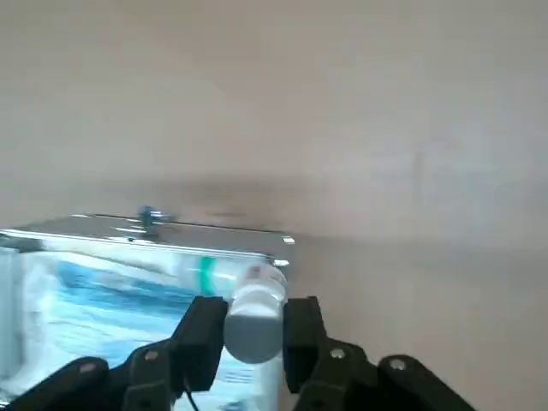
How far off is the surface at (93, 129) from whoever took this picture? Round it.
38 cm
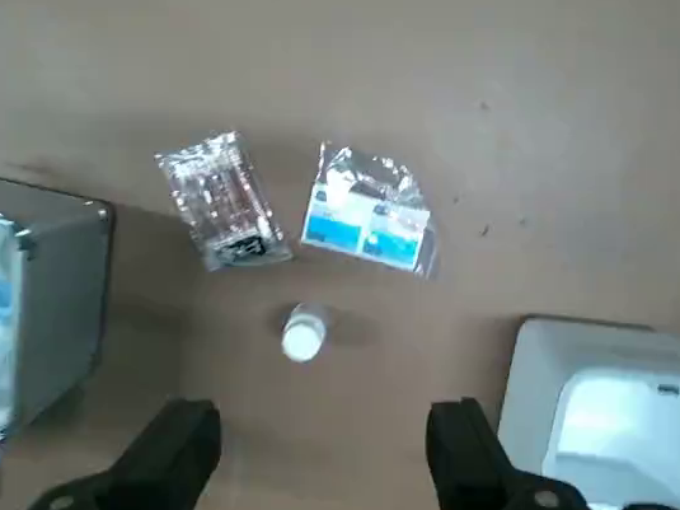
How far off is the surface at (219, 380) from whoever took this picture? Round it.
46 cm
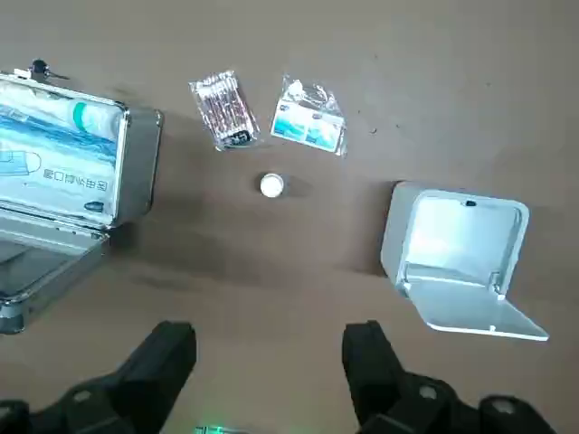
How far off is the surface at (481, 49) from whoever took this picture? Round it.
49 cm
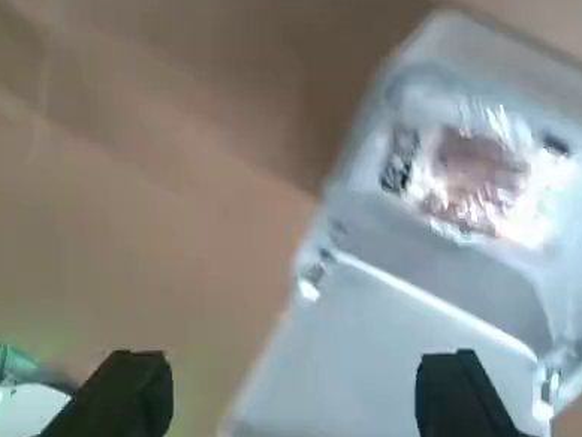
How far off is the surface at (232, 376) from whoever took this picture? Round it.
54 cm
